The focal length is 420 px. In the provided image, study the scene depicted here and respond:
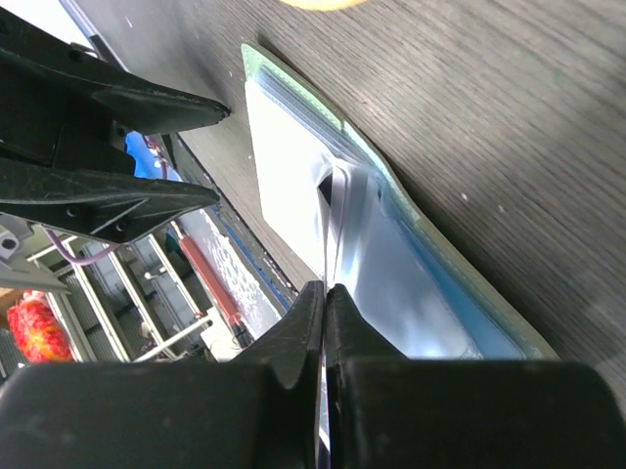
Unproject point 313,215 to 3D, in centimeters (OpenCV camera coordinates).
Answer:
(0.0, -0.8, 18.3)

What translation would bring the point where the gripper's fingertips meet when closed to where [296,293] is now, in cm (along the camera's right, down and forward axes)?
(-1.7, 2.9, 20.2)

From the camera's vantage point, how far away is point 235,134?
26.4 cm

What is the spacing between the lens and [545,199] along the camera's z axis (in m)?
0.090

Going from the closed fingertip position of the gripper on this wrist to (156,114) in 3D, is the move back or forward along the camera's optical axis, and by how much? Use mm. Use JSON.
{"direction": "forward", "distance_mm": 102}

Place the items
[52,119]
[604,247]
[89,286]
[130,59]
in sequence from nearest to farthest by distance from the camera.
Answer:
[604,247] < [52,119] < [130,59] < [89,286]

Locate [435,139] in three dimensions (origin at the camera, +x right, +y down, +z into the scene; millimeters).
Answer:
(32, -25, 110)

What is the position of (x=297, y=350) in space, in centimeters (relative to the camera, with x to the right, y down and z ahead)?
(-0.3, 2.3, 8.5)

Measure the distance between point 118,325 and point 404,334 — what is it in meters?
4.366

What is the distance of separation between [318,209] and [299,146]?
0.091ft

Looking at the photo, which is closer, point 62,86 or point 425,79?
point 425,79

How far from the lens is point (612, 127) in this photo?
0.070 meters

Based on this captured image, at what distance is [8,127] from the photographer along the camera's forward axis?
8.70 inches

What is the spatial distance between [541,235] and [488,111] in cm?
3.1

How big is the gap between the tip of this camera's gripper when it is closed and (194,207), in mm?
123

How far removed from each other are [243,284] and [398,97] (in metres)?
0.492

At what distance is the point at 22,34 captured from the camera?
0.713 feet

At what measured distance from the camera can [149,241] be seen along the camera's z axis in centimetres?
444.0

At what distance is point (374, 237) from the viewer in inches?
5.83

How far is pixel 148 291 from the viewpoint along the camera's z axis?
4.173 metres

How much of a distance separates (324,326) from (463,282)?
0.142 ft

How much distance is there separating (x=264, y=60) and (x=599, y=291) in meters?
0.131

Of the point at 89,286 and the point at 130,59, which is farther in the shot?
the point at 89,286

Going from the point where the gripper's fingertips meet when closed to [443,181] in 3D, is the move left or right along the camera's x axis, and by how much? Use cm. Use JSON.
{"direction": "right", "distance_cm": 3.2}

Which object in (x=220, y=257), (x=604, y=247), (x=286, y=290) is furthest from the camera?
(x=220, y=257)

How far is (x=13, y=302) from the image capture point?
3.993m

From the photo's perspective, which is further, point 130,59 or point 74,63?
point 130,59
